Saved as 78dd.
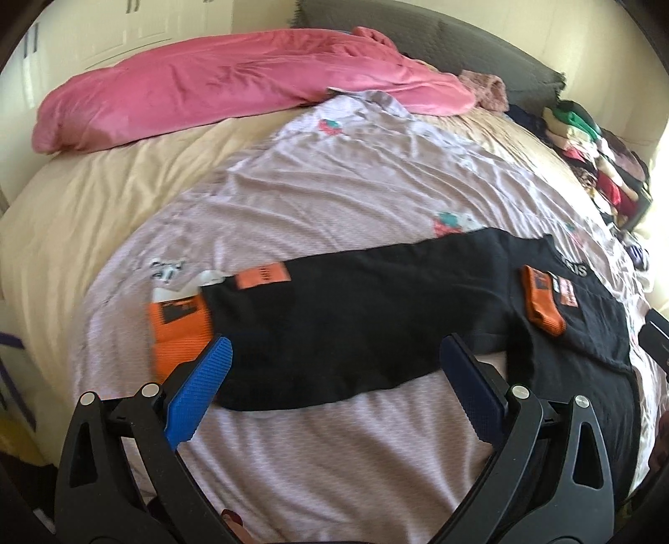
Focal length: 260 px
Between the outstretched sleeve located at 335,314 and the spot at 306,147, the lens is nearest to the outstretched sleeve located at 335,314.
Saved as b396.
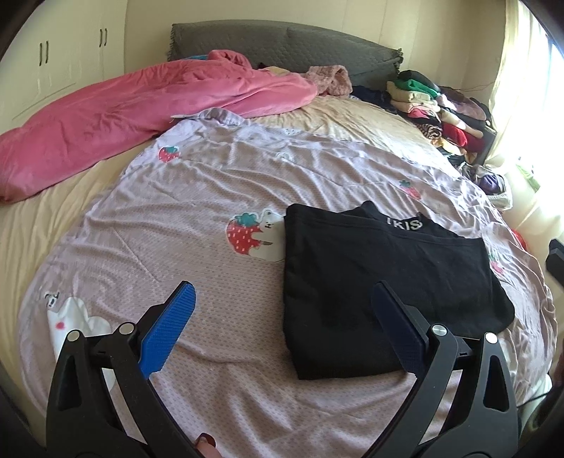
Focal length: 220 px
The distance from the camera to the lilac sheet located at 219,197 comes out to 341 mm.
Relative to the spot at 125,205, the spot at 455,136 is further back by 929 mm.
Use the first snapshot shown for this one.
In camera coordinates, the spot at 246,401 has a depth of 145 mm.
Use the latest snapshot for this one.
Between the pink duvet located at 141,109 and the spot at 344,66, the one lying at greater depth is the spot at 344,66.
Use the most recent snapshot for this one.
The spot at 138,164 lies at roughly 390 mm from the camera.
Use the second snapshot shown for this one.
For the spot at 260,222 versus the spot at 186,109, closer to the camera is the spot at 260,222.
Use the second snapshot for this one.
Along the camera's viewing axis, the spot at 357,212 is 335 mm out.
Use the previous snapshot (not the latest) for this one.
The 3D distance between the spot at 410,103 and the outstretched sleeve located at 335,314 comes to 753 mm.
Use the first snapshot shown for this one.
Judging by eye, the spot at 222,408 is 145 mm from the camera.
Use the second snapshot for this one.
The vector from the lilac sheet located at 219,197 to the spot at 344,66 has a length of 1714 mm.
